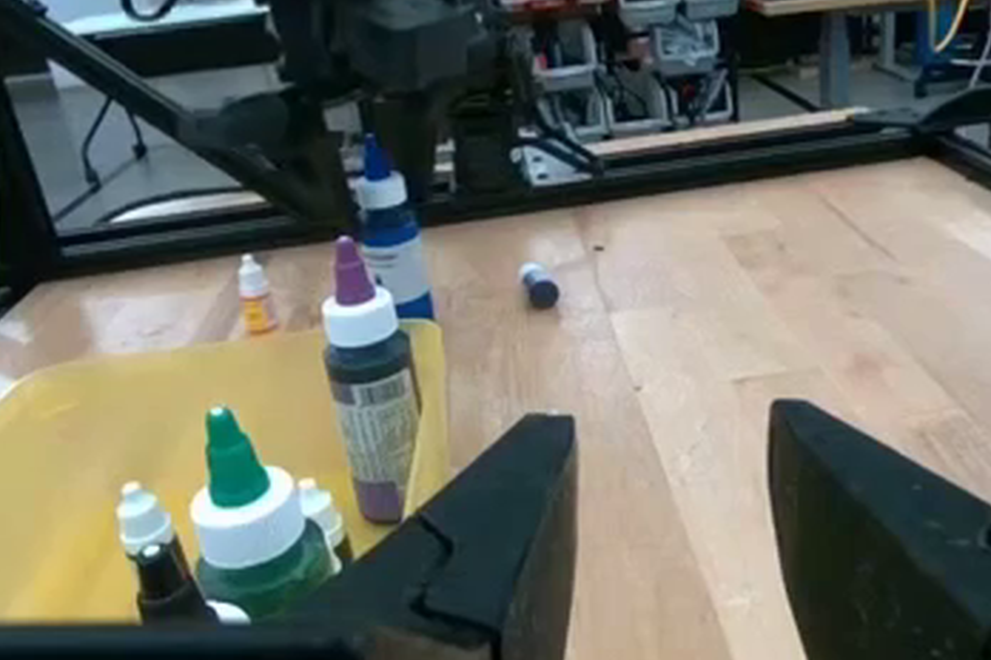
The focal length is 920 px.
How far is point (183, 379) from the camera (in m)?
0.415
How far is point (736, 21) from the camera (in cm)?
250.6
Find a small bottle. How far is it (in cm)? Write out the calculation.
Pixel: (368, 345)
Endpoints: (332, 385), (411, 372)
Size in the image = sqrt((411 - 332)**2 + (385 - 372)**2) = 80 px
True size ~ 3.0 cm
Depth = focal length * true size / size in the image = 920 * 3.0 / 80 = 34.5 cm
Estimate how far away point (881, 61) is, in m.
3.617
